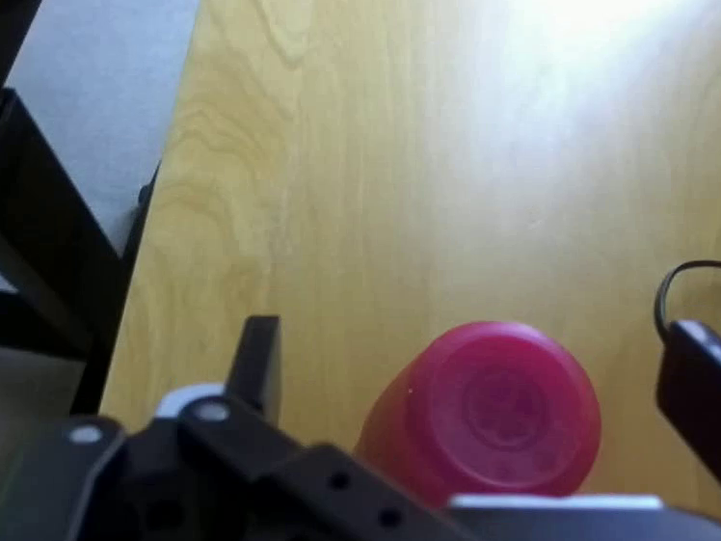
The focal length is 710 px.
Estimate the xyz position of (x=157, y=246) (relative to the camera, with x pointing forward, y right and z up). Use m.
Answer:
(0.346, -0.100, 0.012)

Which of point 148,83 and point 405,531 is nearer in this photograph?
point 405,531

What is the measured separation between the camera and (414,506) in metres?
0.086

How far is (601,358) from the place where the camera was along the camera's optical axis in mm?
338

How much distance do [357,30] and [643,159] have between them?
17.3 centimetres

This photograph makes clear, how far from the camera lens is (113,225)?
1200 millimetres

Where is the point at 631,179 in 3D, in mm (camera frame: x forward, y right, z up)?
(377, 142, 48)

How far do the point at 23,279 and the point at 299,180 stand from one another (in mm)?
421

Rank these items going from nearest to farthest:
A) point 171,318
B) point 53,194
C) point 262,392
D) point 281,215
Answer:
point 262,392, point 171,318, point 281,215, point 53,194

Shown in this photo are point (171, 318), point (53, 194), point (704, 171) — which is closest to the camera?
point (171, 318)

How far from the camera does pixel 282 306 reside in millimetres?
338

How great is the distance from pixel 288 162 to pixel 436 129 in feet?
0.268

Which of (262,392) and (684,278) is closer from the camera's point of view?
(262,392)

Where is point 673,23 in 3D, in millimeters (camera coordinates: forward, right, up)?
(420, 182, 144)

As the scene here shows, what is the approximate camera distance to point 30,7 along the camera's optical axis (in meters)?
0.531

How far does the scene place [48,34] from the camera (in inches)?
53.26

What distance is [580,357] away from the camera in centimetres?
33.8

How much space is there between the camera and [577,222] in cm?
36.5

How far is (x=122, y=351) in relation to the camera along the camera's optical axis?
32.4 cm

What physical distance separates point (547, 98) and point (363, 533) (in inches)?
13.86

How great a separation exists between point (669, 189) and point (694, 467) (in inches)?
5.58

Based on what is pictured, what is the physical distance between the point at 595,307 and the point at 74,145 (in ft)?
3.721

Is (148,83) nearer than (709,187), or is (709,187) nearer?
(709,187)
